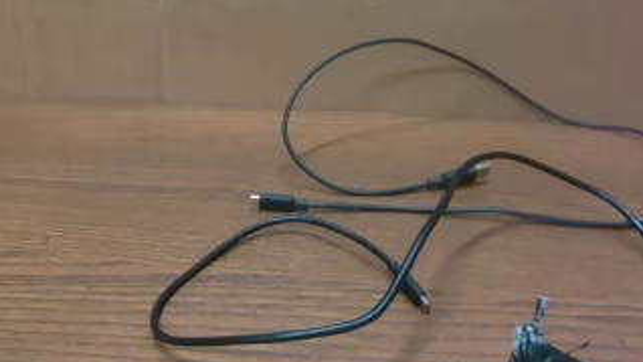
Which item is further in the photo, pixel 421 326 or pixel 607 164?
pixel 607 164

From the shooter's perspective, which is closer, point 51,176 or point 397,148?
point 51,176

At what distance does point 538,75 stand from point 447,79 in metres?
0.076

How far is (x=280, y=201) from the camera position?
1.574 ft

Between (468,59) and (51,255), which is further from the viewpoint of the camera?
(468,59)

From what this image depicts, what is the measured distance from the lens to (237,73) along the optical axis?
0.624 metres

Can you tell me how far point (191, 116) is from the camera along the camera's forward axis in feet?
2.035

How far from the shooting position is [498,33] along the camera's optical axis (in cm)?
60.3

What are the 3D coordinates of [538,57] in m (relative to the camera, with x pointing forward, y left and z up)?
(0.612, -0.184, 0.109)

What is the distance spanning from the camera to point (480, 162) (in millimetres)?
552

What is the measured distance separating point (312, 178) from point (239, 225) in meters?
0.087

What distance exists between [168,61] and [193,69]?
25 millimetres

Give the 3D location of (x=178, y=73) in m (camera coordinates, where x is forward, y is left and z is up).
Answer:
(0.624, 0.139, 0.105)

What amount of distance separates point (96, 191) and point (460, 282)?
0.877 ft

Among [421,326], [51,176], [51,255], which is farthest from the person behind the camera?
[51,176]

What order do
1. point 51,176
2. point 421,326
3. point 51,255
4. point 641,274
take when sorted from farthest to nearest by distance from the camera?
point 51,176, point 641,274, point 51,255, point 421,326

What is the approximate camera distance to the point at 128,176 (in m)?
0.511

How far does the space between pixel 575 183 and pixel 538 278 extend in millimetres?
132

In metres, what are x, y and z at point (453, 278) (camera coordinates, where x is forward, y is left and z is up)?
(0.425, -0.076, -0.057)

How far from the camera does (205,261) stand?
42.0 centimetres

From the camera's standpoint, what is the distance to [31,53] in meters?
0.617

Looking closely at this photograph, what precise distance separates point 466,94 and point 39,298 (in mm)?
418

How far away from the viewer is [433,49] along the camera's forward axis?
610 mm
